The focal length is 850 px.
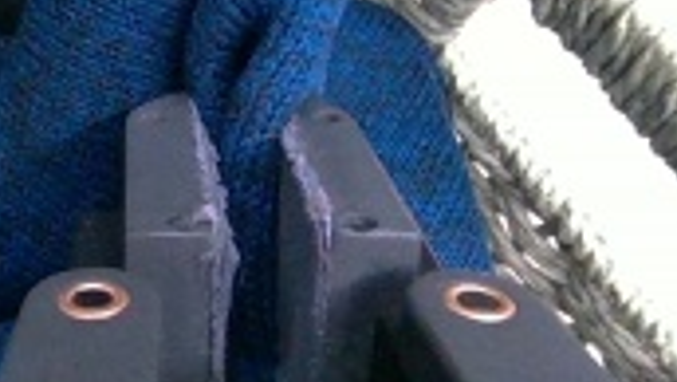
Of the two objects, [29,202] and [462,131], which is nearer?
[29,202]

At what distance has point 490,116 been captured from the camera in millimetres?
181

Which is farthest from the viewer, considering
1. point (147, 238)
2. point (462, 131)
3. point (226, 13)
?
point (462, 131)

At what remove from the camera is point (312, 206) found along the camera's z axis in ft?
0.275

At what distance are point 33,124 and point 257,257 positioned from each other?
0.035 meters

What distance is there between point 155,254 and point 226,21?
36mm

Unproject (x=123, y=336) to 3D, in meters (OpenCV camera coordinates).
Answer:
(-0.017, 0.012, 0.066)

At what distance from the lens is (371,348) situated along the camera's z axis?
8.3cm

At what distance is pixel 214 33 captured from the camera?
0.103 m

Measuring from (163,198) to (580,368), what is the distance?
39 mm

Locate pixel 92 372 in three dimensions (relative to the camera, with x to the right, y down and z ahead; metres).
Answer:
(-0.018, 0.013, 0.062)

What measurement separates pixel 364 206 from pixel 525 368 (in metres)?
0.022

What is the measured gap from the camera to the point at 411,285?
0.079m

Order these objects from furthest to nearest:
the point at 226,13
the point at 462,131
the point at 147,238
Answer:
the point at 462,131 > the point at 226,13 > the point at 147,238

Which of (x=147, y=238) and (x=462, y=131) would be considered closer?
(x=147, y=238)

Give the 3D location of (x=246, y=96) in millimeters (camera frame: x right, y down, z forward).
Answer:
(-11, -11, 99)

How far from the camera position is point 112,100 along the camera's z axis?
10.6 centimetres

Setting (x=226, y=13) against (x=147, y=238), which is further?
(x=226, y=13)

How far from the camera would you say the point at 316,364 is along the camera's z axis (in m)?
0.083

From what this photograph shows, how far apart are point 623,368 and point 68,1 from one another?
0.443 feet

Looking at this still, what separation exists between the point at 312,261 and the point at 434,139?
0.172 feet

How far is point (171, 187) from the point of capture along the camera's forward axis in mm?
85

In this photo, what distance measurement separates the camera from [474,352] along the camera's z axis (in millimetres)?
70
